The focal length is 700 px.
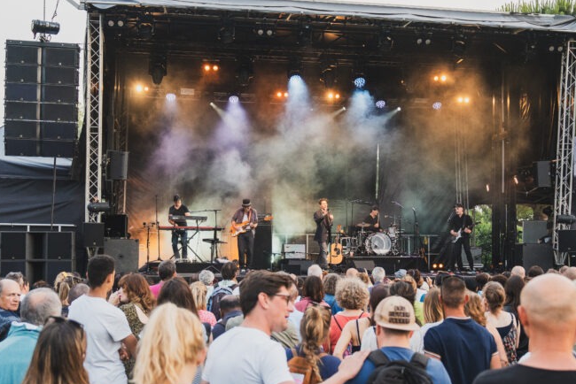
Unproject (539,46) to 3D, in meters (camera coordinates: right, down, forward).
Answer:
(5.12, -2.97, 14.13)

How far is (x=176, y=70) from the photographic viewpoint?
57.2ft

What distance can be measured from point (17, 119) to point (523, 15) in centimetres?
948

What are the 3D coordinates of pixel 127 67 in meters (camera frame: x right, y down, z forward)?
(-3.83, -2.97, 16.99)

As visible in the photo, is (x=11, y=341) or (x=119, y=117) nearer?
(x=11, y=341)

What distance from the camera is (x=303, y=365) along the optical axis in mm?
3333

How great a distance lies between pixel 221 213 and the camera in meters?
18.4

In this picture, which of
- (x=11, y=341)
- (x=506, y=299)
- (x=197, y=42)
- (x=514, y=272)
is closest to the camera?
(x=11, y=341)

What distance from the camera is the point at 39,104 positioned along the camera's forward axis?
12.7m

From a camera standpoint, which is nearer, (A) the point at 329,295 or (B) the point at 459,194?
(A) the point at 329,295

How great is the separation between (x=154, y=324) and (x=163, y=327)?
33 millimetres

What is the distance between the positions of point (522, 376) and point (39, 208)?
1398 cm

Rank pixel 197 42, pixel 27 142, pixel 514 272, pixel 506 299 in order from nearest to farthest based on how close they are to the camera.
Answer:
pixel 506 299 → pixel 514 272 → pixel 27 142 → pixel 197 42

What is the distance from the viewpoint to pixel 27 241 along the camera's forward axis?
463 inches

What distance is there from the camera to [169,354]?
2.01m

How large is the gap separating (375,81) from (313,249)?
458cm

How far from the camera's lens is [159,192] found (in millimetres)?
18101

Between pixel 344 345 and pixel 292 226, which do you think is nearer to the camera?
pixel 344 345

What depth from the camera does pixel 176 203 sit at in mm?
15496

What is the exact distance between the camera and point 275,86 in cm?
1799

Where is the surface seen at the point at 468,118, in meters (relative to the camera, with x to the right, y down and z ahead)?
(4.55, -1.87, 17.51)

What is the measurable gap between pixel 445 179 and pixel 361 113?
285 centimetres

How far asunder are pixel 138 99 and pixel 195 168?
222cm
